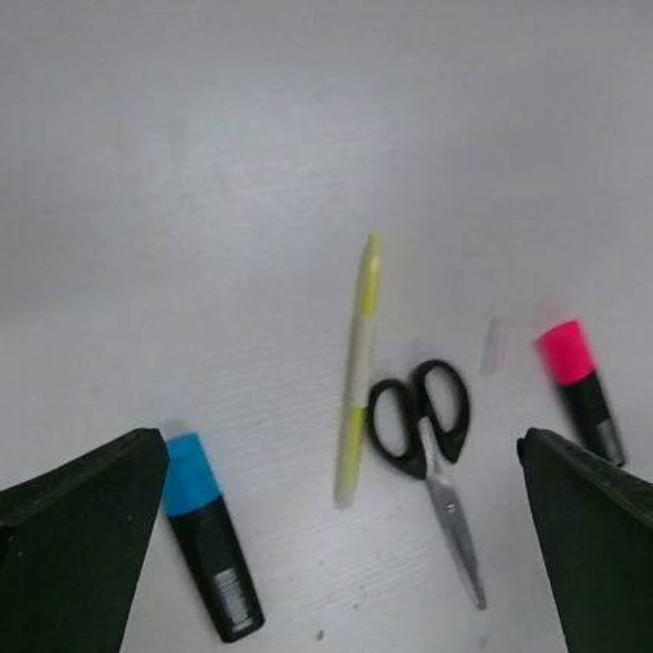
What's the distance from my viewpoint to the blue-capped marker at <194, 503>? 276 mm
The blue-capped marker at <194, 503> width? 25 mm
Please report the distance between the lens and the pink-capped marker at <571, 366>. 363 mm
